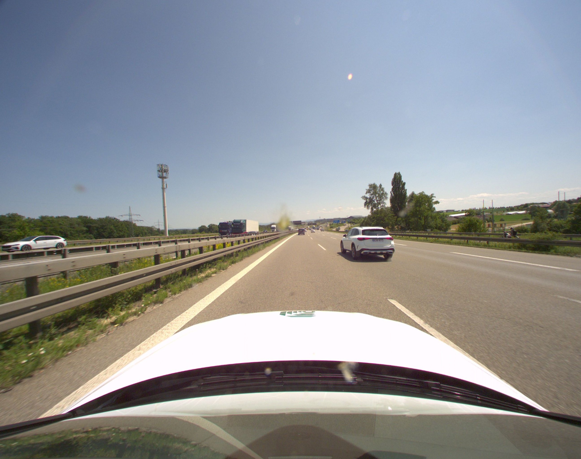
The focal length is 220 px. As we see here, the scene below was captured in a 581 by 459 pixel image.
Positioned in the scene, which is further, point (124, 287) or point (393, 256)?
point (393, 256)

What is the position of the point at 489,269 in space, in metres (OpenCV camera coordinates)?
(6.86, 1.45, 7.66)

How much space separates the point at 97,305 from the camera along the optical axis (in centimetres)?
427

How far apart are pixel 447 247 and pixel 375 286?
1446 cm

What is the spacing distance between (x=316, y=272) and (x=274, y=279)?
5.66ft

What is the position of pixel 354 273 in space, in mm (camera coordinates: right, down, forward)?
(1999, 1512, 7276)

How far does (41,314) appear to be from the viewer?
9.24ft

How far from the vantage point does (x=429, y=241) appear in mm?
23031

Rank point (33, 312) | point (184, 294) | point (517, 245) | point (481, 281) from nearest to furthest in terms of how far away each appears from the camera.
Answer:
point (33, 312)
point (184, 294)
point (481, 281)
point (517, 245)

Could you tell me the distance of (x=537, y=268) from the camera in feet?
25.4

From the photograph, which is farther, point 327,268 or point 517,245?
point 517,245

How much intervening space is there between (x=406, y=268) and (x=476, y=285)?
2563mm

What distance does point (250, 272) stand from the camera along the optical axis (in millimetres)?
7737

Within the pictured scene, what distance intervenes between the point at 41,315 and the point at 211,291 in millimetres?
2941

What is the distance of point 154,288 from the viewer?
565cm

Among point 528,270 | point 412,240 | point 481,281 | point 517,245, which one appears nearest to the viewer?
point 481,281

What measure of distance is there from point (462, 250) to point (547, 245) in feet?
13.4

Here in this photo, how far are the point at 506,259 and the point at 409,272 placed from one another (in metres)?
6.35

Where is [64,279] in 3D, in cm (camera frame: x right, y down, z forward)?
(-525, 116, 495)

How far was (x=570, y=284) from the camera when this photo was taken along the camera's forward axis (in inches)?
221

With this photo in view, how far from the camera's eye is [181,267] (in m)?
6.22

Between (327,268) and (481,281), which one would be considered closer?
(481,281)

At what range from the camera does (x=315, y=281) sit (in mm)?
6346
